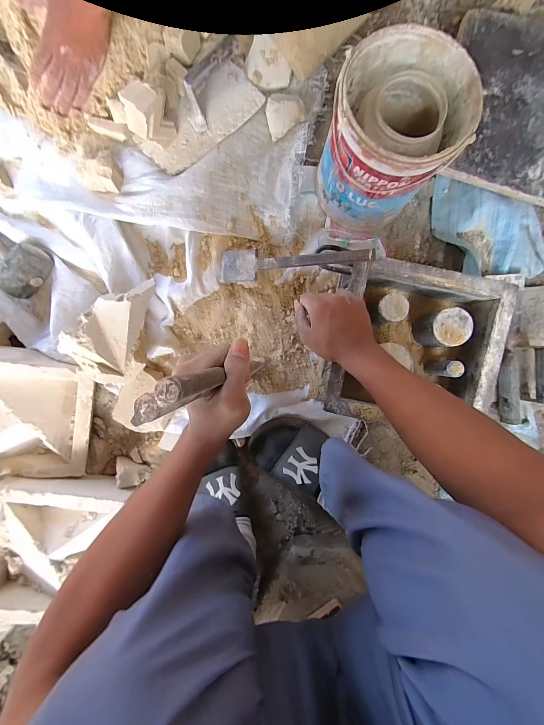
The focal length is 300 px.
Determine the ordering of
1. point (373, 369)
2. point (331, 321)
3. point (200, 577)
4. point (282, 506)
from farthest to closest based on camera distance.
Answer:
point (282, 506)
point (331, 321)
point (373, 369)
point (200, 577)

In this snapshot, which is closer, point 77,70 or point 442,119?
point 442,119

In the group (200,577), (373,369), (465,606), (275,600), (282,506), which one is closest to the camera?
(465,606)

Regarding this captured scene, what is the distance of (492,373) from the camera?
0.448 m

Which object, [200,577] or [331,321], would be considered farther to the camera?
[331,321]

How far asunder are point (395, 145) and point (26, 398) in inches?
26.78

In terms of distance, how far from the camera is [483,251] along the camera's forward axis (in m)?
0.547

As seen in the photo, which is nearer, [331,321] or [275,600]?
[331,321]

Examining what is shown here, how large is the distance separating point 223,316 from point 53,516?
44.9 cm

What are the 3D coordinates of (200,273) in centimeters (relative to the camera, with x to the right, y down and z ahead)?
(-13.5, -16.7, 55.6)

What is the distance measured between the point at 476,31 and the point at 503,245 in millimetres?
346

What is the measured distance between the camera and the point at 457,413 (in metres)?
0.289

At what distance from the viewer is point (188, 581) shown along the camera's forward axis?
24.8cm

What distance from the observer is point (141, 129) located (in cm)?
50.2

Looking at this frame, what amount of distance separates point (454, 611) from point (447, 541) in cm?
4.0

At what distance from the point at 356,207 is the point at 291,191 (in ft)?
0.427

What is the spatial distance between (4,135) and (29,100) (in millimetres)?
78

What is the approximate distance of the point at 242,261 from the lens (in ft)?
1.762

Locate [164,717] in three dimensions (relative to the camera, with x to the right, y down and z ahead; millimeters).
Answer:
(-48, 158, 132)

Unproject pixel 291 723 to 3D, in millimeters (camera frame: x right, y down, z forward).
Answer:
(14, 252, 207)

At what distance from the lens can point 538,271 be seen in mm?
539

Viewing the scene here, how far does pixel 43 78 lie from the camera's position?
0.506m

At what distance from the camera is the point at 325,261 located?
458 mm
